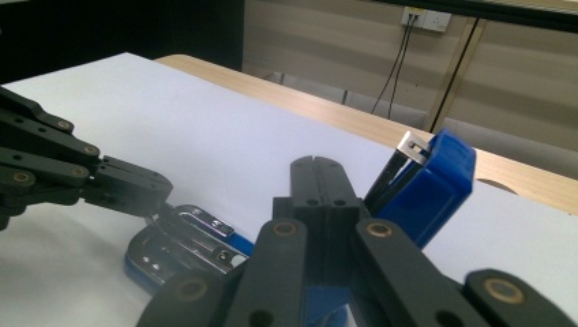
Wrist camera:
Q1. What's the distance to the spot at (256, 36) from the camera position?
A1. Around 1.516 meters.

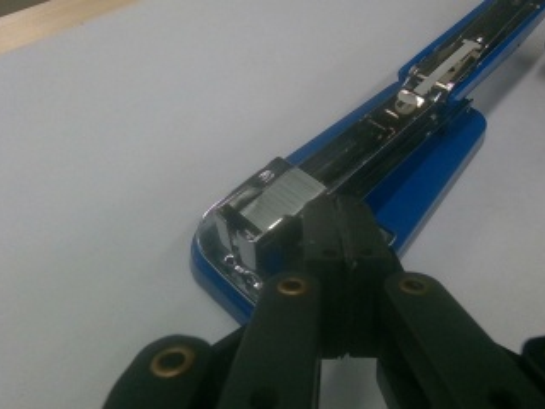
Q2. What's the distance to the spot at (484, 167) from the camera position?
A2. Around 0.151 meters.

